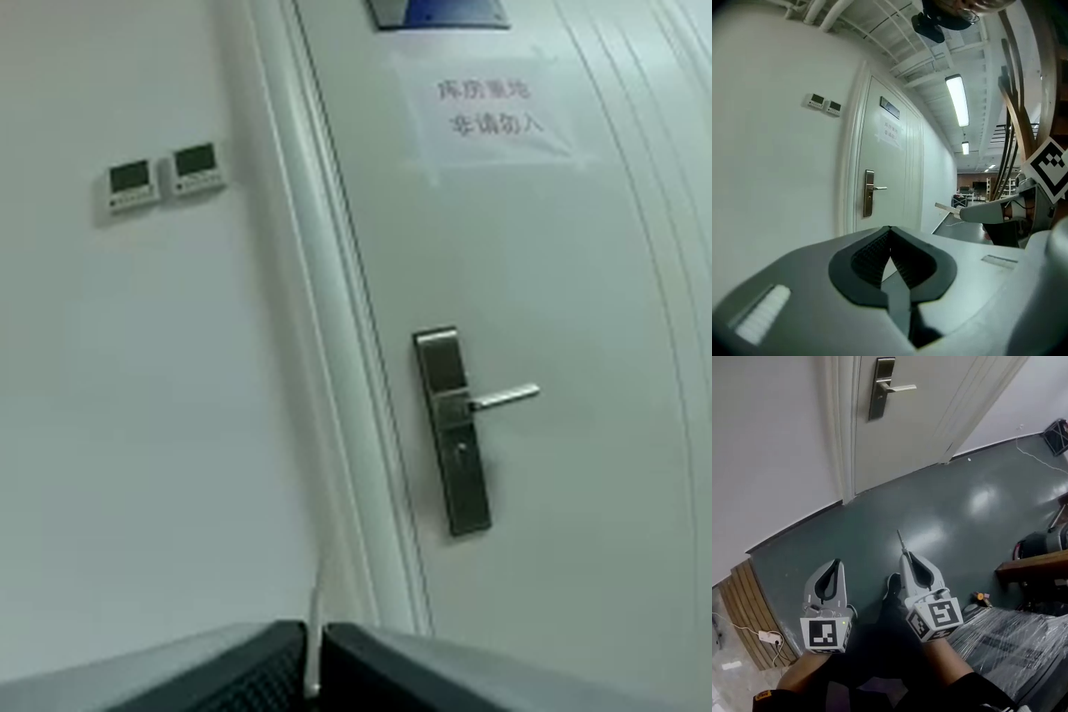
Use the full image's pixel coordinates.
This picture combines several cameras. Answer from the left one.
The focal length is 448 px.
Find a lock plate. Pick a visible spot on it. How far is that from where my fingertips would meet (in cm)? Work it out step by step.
Where the fingertips would meet: pixel (293, 607), depth ~ 10.7 cm
Lock plate: pixel (456, 436), depth ~ 67.3 cm
Forward = object depth - fingertip depth = 67.3 - 10.7 = 56.6 cm
Right of the fingertips ~ 21.5 cm
Down from the fingertips ~ 0.9 cm
Total distance = sqrt(forward**2 + right**2 + down**2) = sqrt(56.6**2 + 21.5**2 + 0.9**2) = 60.6 cm
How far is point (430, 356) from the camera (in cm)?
67.3
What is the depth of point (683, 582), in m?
0.700
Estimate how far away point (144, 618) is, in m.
0.639
